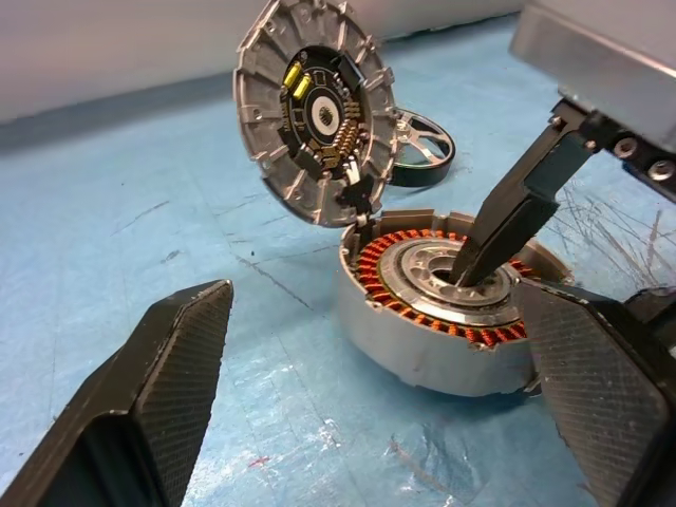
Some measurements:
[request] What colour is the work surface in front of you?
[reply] The work surface is light blue.
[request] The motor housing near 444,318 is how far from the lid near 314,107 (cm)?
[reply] 10.6
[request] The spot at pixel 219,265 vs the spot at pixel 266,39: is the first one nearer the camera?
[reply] No.
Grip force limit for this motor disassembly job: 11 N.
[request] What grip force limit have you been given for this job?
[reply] The grip force limit is 11 N.
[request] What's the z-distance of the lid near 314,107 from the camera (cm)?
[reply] 18.4
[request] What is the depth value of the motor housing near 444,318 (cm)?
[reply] 15.2
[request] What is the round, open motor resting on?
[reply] The scuffed work surface
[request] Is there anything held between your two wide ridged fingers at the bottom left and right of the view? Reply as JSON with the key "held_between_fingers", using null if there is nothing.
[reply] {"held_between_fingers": null}
